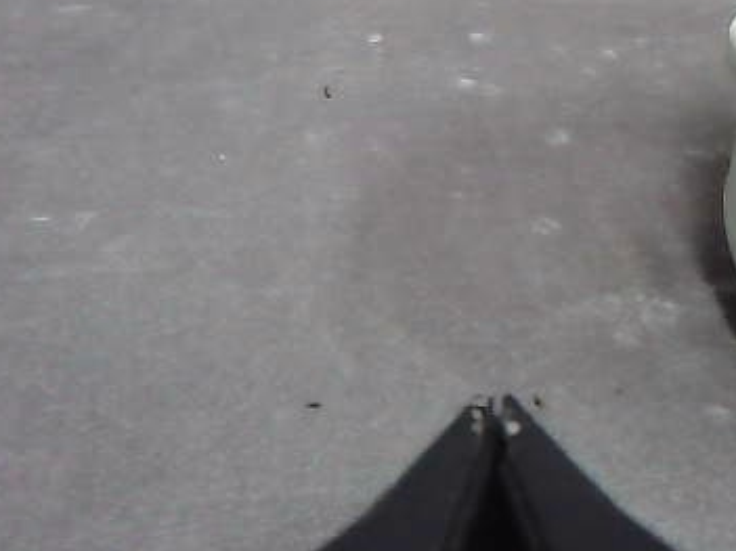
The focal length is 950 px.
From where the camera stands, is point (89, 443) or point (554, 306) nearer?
point (89, 443)

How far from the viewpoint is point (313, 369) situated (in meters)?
0.328

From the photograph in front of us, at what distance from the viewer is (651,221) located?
40.0cm

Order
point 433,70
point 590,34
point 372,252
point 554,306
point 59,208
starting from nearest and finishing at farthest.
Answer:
point 554,306
point 372,252
point 59,208
point 433,70
point 590,34

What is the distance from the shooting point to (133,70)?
21.23 inches

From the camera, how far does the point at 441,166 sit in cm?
44.3

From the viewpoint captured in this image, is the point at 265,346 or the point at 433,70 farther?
the point at 433,70

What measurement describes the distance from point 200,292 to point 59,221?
82mm

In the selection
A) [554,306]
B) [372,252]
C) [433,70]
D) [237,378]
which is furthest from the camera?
[433,70]

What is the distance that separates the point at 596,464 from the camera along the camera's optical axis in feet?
0.942

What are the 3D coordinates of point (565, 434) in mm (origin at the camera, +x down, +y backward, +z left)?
(51, -298, -62)

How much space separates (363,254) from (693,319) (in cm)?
13.1

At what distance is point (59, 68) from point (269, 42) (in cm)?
11.5

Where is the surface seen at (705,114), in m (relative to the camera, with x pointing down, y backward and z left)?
(-0.086, -0.486, -0.179)

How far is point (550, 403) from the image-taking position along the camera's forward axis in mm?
310

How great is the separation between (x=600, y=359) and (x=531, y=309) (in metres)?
0.036

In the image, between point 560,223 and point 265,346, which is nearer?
point 265,346

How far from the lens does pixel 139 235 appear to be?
0.399 m

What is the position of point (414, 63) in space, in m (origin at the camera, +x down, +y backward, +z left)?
(-0.122, -0.546, -0.026)

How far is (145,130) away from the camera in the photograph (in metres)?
0.478

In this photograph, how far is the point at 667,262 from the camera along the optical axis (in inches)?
14.66

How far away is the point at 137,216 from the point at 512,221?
156 mm

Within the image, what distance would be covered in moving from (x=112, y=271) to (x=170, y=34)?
0.830 feet
